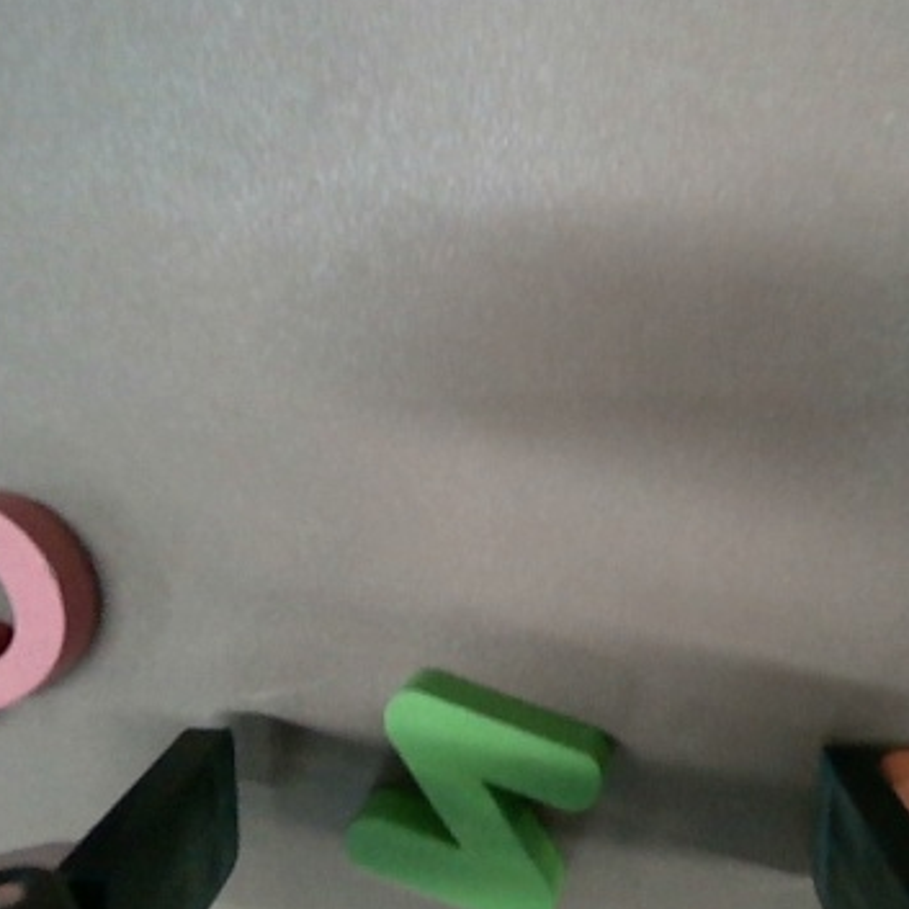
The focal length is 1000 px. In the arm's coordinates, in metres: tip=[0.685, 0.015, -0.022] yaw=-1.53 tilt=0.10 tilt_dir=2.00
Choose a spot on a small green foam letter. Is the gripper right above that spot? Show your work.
Small green foam letter: pixel (462, 835)
Where the gripper would land: (530, 784)
Gap right in the image ≈ -0.006 m
Gap up in the image ≈ 0.005 m (measured parallel to the ground, though from here the point appears below the landing spot)
Image right, in the arm's axes = (cos(yaw), sin(yaw)) = (cos(-1.53), sin(-1.53)) = (0.041, -0.999)
Image up, in the arm's axes = (-sin(yaw), cos(yaw)) = (0.999, 0.041)
Move = gap right × image right + gap up × image up = -0.006 × (0.041, -0.999) + 0.005 × (0.999, 0.041) = (0.005, 0.006) m
Goal = tip + move = (0.685, 0.015) + (0.005, 0.006) = (0.690, 0.021) m
Distance to move = √(0.005² + 0.006²) = 0.008 m
Lined up (within 0.02 m)? 0.008 < 0.02, so yes
